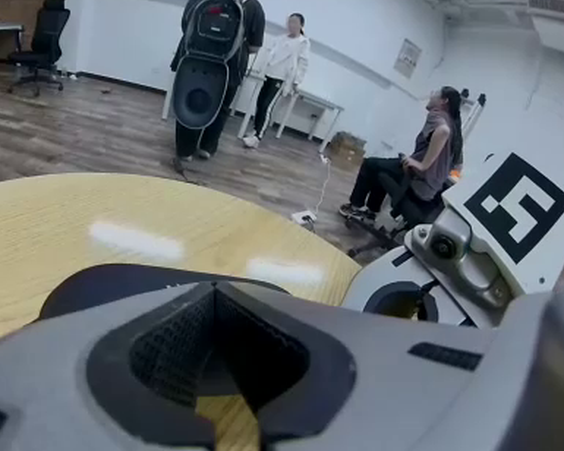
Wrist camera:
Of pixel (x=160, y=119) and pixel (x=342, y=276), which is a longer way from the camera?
Pixel (x=160, y=119).
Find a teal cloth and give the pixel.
Can't see any teal cloth.
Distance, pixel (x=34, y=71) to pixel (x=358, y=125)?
493cm.
